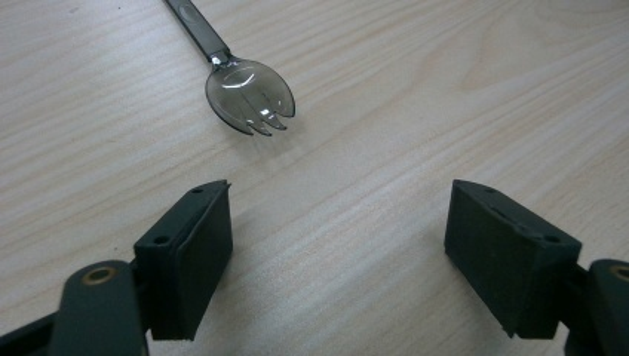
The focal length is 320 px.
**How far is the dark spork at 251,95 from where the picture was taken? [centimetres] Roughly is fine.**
13 cm

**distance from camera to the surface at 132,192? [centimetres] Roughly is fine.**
12 cm

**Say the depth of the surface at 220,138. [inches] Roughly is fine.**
5 in

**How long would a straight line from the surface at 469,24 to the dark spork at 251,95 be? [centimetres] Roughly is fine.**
12 cm

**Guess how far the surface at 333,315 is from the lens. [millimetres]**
98 mm

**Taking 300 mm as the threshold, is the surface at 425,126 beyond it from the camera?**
no

